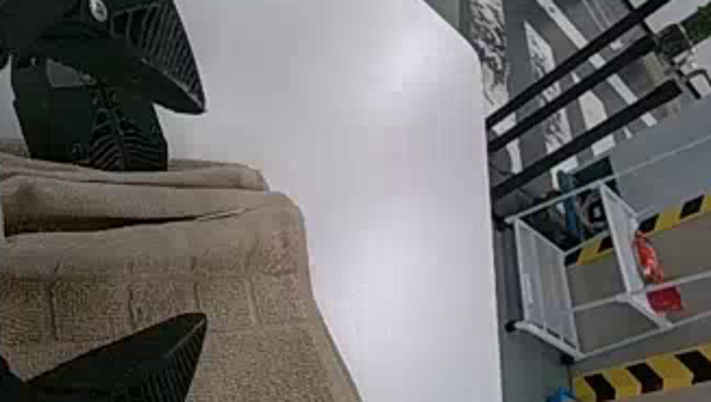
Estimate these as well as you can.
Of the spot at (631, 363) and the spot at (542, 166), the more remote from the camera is the spot at (542, 166).
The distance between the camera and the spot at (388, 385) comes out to 0.329 m.
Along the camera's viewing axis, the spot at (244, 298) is 0.253 m out.
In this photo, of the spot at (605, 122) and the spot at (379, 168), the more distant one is the spot at (605, 122).
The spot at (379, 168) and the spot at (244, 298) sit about 0.220 m from each other.
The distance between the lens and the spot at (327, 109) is 0.432 m.
